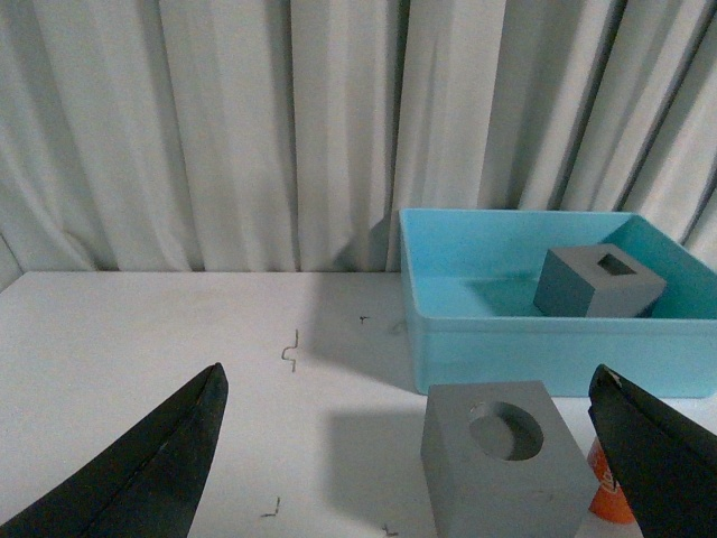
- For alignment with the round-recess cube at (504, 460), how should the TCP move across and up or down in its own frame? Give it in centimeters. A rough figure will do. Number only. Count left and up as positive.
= -9, -19
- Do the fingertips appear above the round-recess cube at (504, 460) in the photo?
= yes
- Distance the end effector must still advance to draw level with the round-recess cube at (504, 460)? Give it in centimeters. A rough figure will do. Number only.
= 12
